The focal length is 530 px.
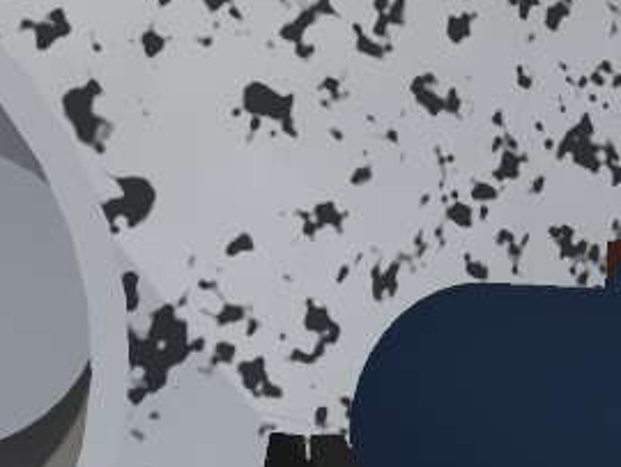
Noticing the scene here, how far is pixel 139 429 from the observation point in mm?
122

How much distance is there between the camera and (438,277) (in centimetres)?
15.5

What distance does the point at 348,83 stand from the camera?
0.148 metres

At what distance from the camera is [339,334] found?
0.143m

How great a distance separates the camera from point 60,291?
114 mm

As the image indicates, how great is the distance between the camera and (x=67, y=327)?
0.375 feet

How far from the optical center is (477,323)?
122 mm
